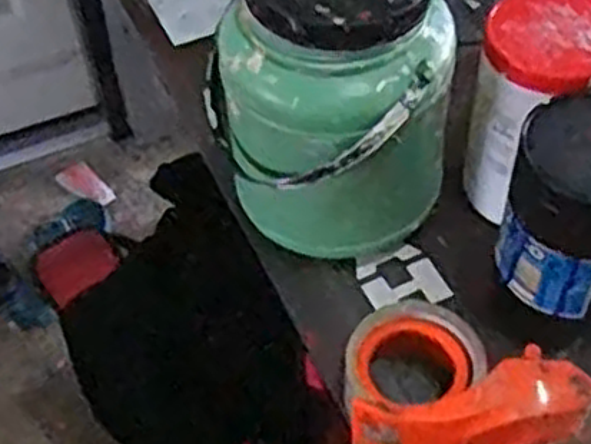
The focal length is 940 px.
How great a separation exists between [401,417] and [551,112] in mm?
213

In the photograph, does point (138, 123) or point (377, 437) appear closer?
point (377, 437)

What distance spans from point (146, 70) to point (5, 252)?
50.5cm

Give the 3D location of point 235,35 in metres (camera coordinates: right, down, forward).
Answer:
(-0.041, -0.127, 0.640)

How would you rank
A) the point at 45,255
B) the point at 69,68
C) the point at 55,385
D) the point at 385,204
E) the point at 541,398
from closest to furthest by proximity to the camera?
the point at 541,398 → the point at 385,204 → the point at 45,255 → the point at 55,385 → the point at 69,68

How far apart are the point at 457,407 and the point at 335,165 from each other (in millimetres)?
170

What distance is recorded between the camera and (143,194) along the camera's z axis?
7.101 ft

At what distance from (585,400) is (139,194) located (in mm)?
1670

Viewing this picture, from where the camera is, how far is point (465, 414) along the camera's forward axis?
0.580 m

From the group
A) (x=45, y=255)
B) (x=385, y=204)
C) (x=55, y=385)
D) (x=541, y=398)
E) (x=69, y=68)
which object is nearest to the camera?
(x=541, y=398)

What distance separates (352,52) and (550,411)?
258 mm

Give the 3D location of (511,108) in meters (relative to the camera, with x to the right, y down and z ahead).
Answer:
(0.153, -0.080, 0.660)

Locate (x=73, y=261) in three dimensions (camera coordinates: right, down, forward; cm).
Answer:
(-27.9, 4.9, 120.5)

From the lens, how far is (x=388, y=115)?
0.602m

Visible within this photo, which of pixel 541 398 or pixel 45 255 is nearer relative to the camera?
pixel 541 398

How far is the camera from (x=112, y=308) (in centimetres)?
123.6

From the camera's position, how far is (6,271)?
201.5 centimetres

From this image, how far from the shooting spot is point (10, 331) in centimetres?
191.4

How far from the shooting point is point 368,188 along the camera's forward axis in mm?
653

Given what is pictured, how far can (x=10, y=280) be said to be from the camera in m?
2.004

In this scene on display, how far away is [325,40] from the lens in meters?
0.588

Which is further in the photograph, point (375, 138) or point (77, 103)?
point (77, 103)

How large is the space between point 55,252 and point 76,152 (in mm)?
998
